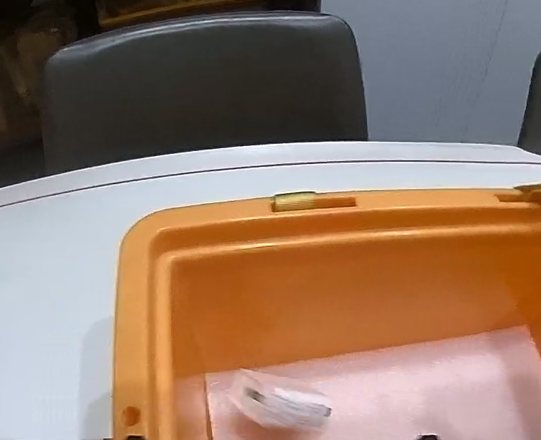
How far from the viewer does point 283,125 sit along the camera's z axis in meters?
0.529

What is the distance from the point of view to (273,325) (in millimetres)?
252

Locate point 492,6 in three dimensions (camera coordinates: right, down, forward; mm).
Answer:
(437, -470, 761)

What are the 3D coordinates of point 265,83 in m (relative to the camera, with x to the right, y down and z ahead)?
(-0.007, -0.162, 0.505)

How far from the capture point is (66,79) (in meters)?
0.455

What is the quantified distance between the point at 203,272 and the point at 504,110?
0.999 m

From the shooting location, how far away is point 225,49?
48.3 cm

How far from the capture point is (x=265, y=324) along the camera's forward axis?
250 millimetres

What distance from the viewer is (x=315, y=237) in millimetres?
210

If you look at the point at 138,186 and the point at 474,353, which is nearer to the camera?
the point at 474,353

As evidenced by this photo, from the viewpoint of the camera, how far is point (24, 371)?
0.298 m

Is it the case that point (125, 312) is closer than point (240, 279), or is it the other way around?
point (125, 312)

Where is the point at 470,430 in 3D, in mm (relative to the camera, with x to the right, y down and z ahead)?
(138, 137, 255)

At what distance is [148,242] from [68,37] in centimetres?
87.9

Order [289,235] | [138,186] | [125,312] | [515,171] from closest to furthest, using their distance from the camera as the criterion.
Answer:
[125,312] → [289,235] → [138,186] → [515,171]

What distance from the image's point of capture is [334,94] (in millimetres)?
522

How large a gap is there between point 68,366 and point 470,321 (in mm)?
302

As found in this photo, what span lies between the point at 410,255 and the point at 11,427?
0.301 meters

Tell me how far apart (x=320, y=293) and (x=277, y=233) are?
0.051 m

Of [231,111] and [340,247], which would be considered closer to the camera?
[340,247]

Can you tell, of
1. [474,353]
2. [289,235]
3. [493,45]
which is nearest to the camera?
[289,235]

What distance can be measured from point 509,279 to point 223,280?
180 mm

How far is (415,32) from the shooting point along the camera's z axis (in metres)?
0.797
